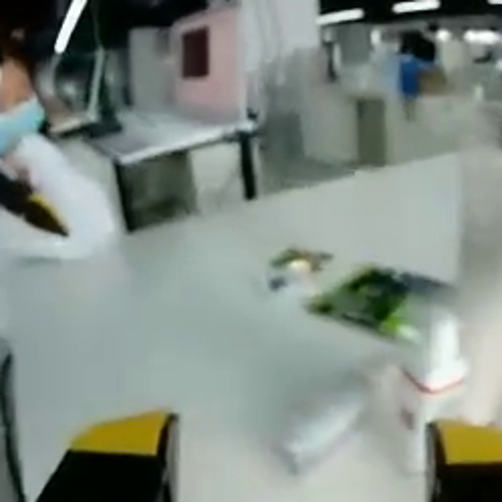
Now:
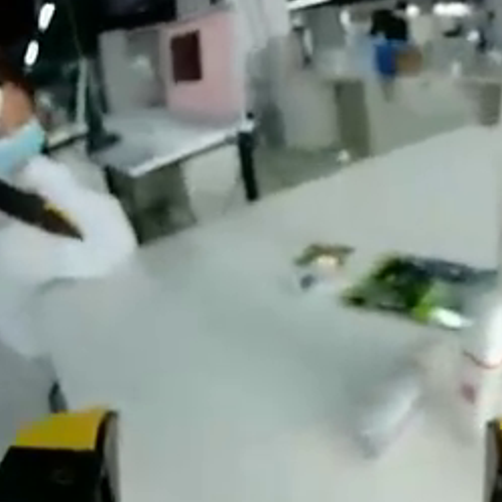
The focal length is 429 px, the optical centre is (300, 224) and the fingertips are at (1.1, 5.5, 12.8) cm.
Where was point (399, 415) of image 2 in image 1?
[332, 432]
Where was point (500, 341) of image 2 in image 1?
[447, 363]
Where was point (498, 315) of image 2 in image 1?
[446, 333]
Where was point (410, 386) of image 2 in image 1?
[351, 402]
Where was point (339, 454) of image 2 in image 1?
[267, 467]
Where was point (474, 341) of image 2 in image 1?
[418, 361]
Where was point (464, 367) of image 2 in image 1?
[404, 389]
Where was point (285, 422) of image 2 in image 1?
[225, 427]
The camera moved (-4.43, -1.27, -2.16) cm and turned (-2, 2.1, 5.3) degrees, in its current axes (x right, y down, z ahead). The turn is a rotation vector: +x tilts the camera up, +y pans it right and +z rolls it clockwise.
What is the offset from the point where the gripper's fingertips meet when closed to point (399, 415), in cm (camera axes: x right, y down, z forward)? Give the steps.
Match in image 1: (332, 432)
Lens distortion: large, but it mostly cancels out here
Corrected for the turn = (332, 432) rotated by (2, -2.1, -5.3) degrees = (334, 410)
Parallax in x = 334 - 399 = -65 px
Pixels from centre = 334 - 300 = 34 px
Depth = (focal length * move right - pixels from centre * move ahead) / parallax = (429 * (-4.43) - 34 * (-2.16)) / (-65) = (-1900.47 - (-73.44)) / (-65) = -1827.03 / (-65) = 28.1 cm
Right of the camera ≈ 7.2 cm
Down from the camera ≈ 13.8 cm
Offset = (right, down, depth) - fingertips = (7.2, 13.8, 28.1) - (1.1, 5.5, 12.8) = (6.1, 8.3, 15.3) cm
If I closed now, would that point be between the fingertips? no
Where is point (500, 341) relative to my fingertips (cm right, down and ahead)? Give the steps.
Match in image 1: (447, 363)
Lens distortion: too large to triangulate
Depth ≈ 21.9 cm
Right of the camera ≈ 11.4 cm
Down from the camera ≈ 6.7 cm
Offset = (right, down, depth) - fingertips = (11.4, 6.7, 21.9) - (1.1, 5.5, 12.8) = (10.3, 1.2, 9.1) cm
If I closed now, would that point be between the fingertips? no
